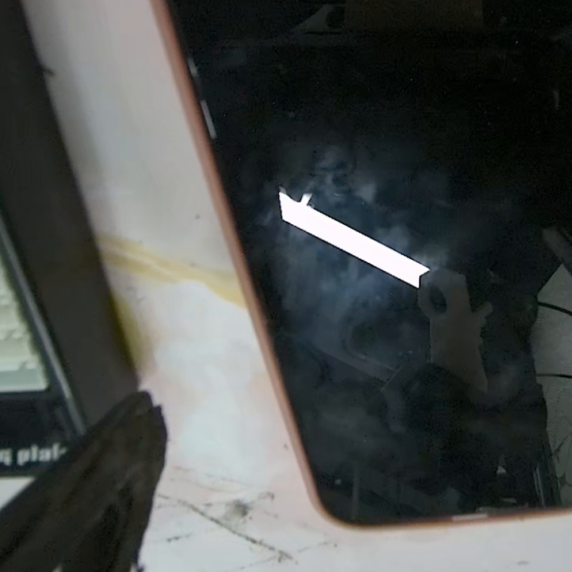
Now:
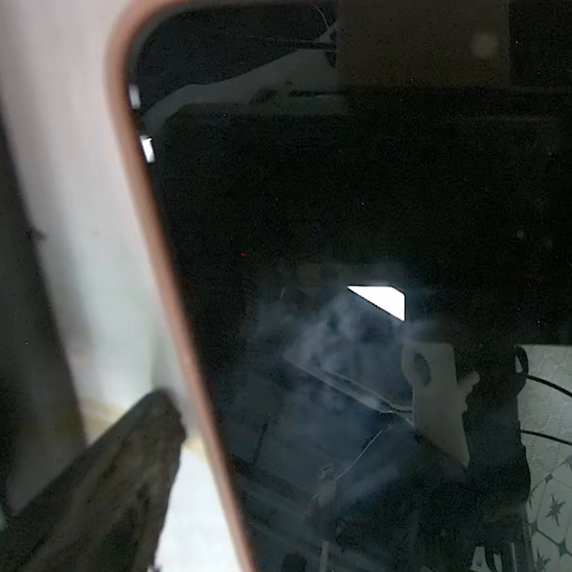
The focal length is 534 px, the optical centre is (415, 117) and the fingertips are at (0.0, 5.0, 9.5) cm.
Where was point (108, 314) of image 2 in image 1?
[111, 144]
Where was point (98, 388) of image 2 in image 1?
[110, 219]
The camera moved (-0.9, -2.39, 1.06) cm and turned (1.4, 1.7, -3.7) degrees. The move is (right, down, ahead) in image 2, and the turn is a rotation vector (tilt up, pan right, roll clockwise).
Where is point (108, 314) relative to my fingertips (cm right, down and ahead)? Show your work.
In image 1: (111, 144)
Lens distortion: small
Without the rotation = (111, 144) rotated by (-1.4, -1.7, 3.7) degrees = (88, 137)
Shift in y = 137 − 314 = -177 px
Pixels from centre = 137 − 117 = 20 px
Depth = (focal length × move down − pixels from centre × move ahead) ÷ shift = (534 × (-2.39) − 20 × 1.06) ÷ (-177) = (-1276.26 − 21.2) ÷ (-177) = -1297.46 ÷ (-177) = 7.3 cm
Right of the camera ≈ -4.2 cm
Down from the camera ≈ 2.5 cm
Offset = (right, down, depth) − fingertips = (-4.2, 2.5, 7.3) − (0.0, 5.0, 9.5) = (-4.2, -2.5, -2.2) cm
If I closed now, would that point be between the fingertips? no
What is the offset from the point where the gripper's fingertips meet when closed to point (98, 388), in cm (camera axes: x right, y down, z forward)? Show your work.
In image 1: (110, 219)
Lens distortion: small
Without the rotation = (110, 219) rotated by (-1.4, -1.7, 3.7) degrees = (81, 214)
Shift in y = 214 − 388 = -174 px
Pixels from centre = 214 − 117 = 97 px
Depth = (focal length × move down − pixels from centre × move ahead) ÷ shift = (534 × (-2.39) − 97 × 1.06) ÷ (-174) = (-1276.26 − 102.82) ÷ (-174) = -1379.08 ÷ (-174) = 7.9 cm
Right of the camera ≈ -4.7 cm
Down from the camera ≈ 3.8 cm
Offset = (right, down, depth) − fingertips = (-4.7, 3.8, 7.9) − (0.0, 5.0, 9.5) = (-4.7, -1.2, -1.6) cm
If I closed now, would that point be between the fingertips? no
